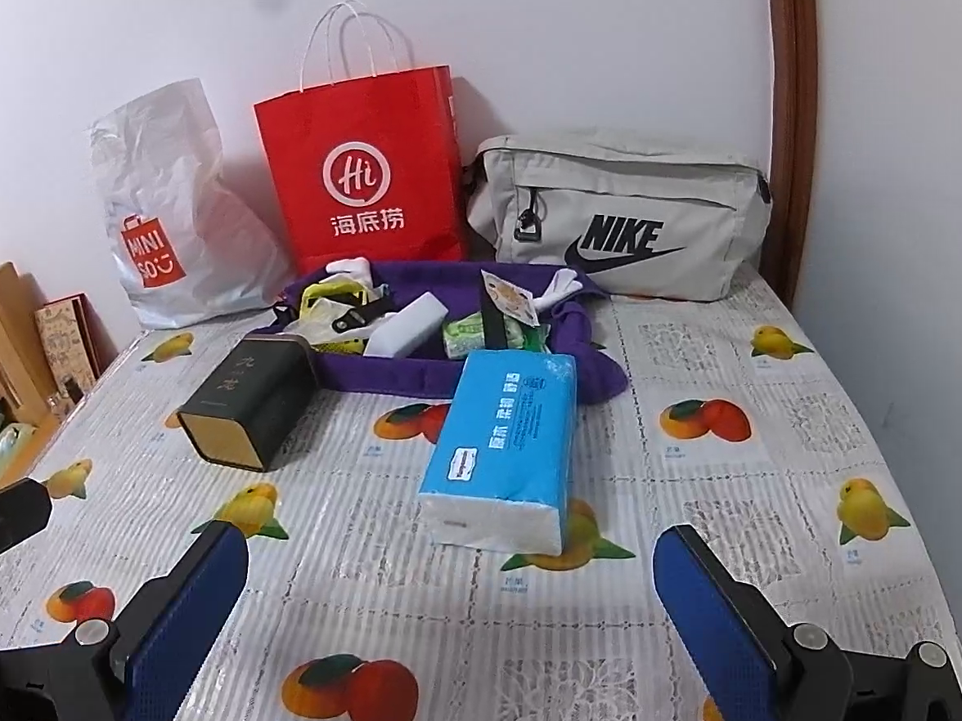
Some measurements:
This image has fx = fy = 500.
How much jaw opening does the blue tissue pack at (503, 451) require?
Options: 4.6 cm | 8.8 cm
8.8 cm
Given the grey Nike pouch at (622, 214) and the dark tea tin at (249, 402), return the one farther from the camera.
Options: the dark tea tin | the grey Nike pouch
the grey Nike pouch
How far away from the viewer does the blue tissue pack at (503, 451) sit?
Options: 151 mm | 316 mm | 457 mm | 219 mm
316 mm
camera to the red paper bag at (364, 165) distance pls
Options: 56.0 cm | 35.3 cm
56.0 cm
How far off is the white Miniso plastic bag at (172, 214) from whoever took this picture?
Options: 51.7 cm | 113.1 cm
51.7 cm
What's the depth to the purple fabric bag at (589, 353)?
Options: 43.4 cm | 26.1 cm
43.4 cm
